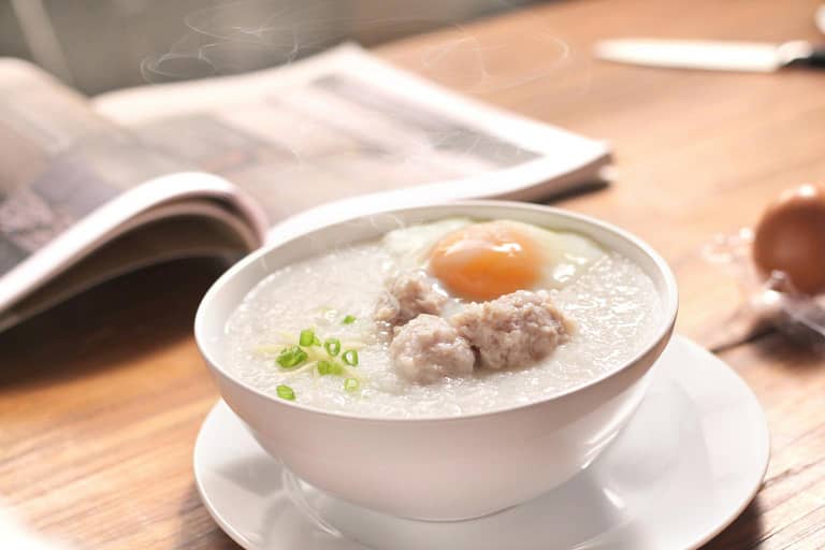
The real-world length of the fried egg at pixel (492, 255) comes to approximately 2.9 inches.
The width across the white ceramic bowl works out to 4.9 inches.
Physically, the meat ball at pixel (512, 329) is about 1.4 inches in length.
